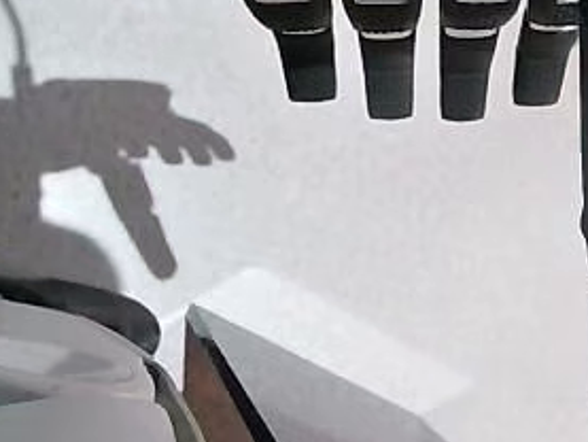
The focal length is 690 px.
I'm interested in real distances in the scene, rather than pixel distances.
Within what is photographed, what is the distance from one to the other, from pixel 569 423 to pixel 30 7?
0.714m

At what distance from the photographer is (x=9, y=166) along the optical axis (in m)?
0.544

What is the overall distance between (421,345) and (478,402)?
10.8 cm

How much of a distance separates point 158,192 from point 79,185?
0.057 meters

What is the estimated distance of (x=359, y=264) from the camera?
0.671m

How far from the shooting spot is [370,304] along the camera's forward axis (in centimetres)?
68.1

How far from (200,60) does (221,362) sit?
0.251 metres

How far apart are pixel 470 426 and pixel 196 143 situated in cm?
42.3

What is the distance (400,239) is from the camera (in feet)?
2.255

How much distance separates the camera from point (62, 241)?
56.1cm

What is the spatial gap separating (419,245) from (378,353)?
0.114 meters

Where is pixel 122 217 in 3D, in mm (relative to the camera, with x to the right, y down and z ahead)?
(-130, -4, 576)

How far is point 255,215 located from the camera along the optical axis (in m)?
0.622

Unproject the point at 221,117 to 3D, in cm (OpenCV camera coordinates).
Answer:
(-5.9, -8.7, 60.0)

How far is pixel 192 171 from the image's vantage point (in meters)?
0.594

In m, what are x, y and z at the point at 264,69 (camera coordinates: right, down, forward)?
(-0.025, -0.133, 0.610)

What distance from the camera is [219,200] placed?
60.6 cm

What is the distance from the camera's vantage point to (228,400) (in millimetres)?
439
